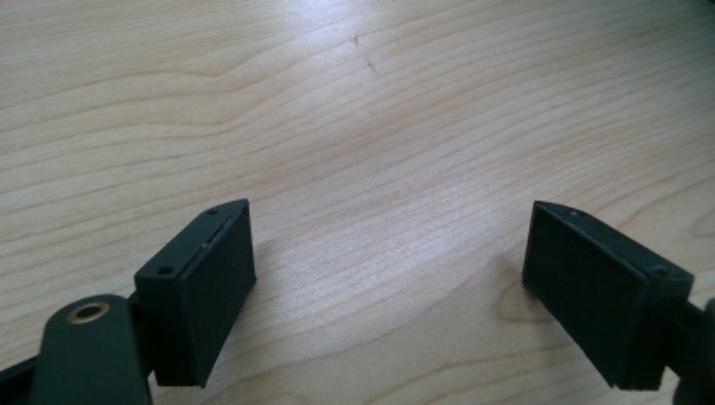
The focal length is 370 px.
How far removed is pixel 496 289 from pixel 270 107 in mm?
98

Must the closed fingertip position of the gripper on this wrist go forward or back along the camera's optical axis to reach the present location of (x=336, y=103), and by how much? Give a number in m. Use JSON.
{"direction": "forward", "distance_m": 0.023}

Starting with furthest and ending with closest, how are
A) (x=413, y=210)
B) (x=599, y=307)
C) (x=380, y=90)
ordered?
(x=380, y=90), (x=413, y=210), (x=599, y=307)

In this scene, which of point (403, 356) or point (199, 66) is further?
point (199, 66)

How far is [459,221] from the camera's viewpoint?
11.3 cm

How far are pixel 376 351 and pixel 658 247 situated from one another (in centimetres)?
9.0

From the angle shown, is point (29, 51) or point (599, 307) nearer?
point (599, 307)

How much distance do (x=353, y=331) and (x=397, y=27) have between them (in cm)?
12.5

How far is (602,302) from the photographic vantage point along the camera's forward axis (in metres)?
0.066

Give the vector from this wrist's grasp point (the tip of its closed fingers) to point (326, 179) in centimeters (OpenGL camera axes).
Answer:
(-2.0, 1.4, -0.8)

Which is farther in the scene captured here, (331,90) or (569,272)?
(331,90)

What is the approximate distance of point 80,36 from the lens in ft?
0.505

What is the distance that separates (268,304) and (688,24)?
0.206 m

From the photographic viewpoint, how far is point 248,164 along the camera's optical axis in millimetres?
123

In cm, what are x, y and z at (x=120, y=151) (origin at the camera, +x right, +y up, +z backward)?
(-8.1, 1.7, -12.6)

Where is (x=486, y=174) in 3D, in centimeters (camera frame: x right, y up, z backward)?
(4.3, 0.9, -12.1)

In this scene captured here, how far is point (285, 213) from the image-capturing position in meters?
0.114

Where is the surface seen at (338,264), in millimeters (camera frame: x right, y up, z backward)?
(-5, -18, -106)

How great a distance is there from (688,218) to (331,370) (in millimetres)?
118

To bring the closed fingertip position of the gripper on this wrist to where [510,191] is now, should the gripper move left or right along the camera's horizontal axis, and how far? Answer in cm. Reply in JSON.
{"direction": "right", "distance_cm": 3.9}

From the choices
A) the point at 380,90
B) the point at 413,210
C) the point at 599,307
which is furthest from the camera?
the point at 380,90

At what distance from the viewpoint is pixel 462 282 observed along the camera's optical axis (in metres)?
0.104

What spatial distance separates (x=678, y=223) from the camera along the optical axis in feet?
0.368

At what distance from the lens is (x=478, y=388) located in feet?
0.298

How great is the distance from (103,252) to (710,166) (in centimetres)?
19.7

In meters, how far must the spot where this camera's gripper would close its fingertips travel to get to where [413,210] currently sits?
0.009

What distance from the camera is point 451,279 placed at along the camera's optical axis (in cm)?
10.4
